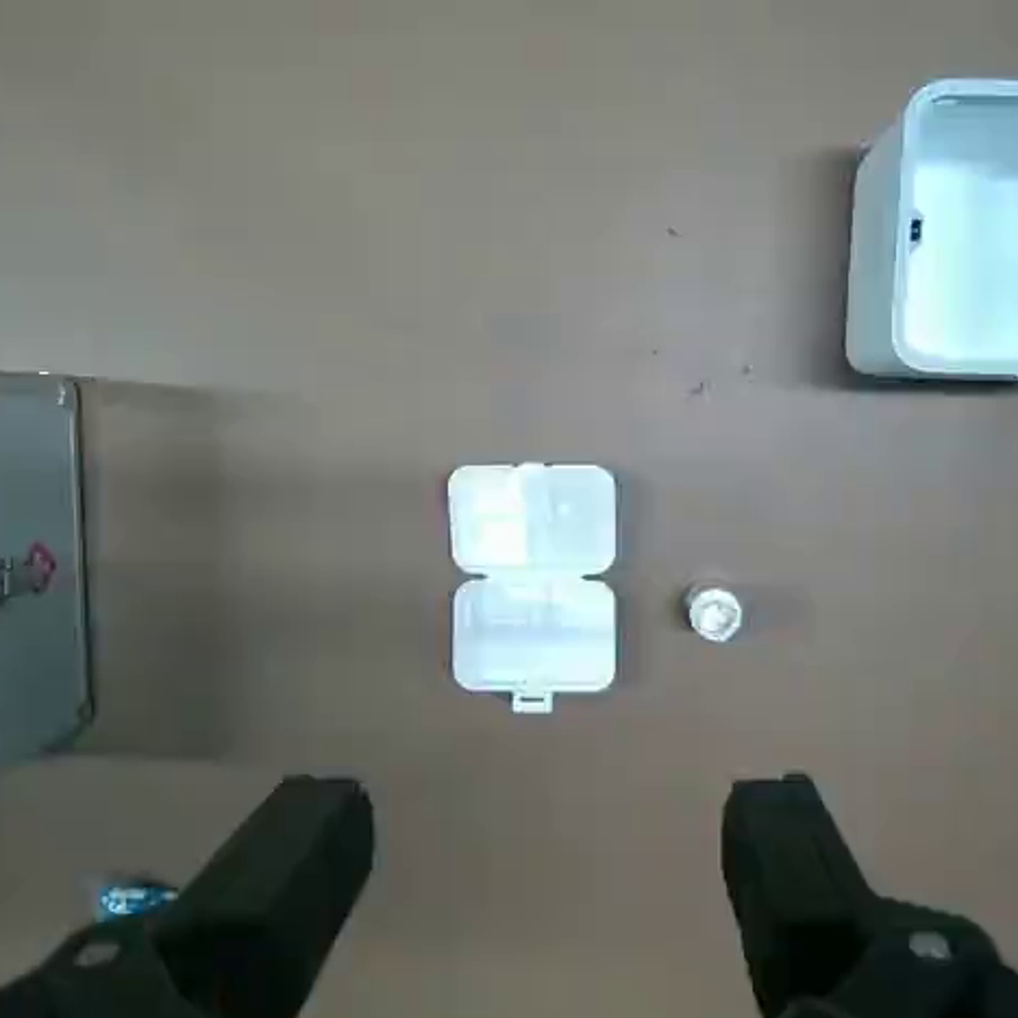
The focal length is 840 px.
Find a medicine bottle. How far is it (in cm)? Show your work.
Pixel: (714, 614)
Edges: (684, 614), (742, 614)
Size in the image = 742 − 684 = 58 px
True size ≈ 3.8 cm
Depth = focal length × true size / size in the image = 840 × 3.8 / 58 = 55.0 cm
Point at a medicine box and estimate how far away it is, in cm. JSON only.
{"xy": [534, 579], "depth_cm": 57.3}
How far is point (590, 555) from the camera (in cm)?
56.7
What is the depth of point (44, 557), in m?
0.539
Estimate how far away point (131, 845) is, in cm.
61.9
